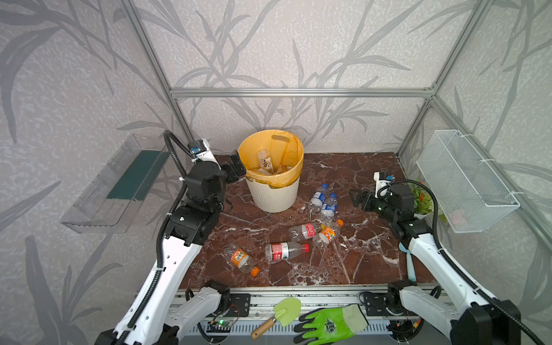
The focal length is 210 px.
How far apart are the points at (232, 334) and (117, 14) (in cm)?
112.7
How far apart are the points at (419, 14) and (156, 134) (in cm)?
112.2
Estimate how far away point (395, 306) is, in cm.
68.4
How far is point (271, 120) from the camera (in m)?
1.104
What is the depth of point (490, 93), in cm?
71.6
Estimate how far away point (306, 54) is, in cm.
86.1
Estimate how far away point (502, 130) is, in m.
0.680
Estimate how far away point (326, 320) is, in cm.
70.5
